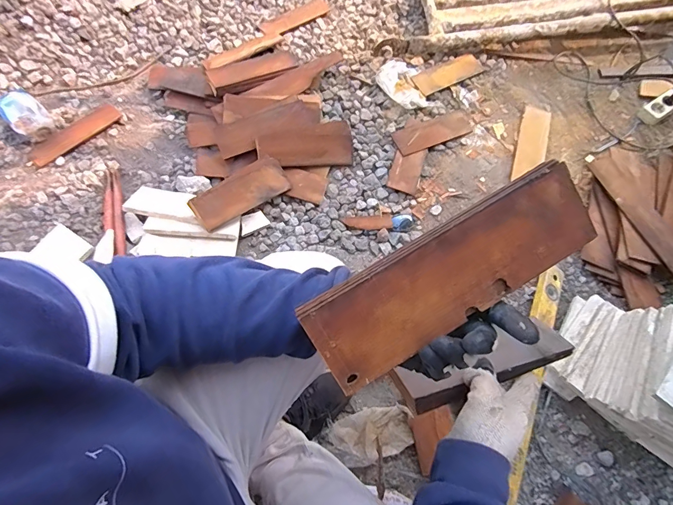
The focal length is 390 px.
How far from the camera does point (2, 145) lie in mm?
1029

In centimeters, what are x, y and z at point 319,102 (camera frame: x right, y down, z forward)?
(-4.5, -40.4, 106.3)

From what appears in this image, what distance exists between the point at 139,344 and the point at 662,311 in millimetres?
802

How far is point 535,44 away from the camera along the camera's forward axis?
1.30 m

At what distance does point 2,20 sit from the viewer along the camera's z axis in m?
1.11

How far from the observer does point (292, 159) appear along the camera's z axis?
1000 mm

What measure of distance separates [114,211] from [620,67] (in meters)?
1.58

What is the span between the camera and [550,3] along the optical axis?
4.132 feet

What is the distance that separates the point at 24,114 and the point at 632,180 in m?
1.58

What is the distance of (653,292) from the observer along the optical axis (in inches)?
35.20

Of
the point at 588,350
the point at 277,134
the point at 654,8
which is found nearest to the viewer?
the point at 588,350

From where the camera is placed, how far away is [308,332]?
12.24 inches

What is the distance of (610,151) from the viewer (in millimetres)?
1094

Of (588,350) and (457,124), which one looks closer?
(588,350)

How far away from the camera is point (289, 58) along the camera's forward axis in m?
1.12

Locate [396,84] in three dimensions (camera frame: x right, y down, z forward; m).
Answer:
(0.176, -0.490, 1.145)

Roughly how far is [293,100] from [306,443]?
797 mm

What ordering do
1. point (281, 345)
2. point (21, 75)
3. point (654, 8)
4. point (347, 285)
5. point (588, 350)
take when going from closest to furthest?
point (347, 285)
point (281, 345)
point (588, 350)
point (21, 75)
point (654, 8)

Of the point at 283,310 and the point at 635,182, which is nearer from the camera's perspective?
the point at 283,310

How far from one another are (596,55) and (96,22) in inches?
62.53

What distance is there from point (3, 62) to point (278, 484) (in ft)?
4.33

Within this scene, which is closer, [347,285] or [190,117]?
[347,285]

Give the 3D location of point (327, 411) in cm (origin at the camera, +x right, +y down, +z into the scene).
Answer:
(-1.7, 28.9, 71.7)
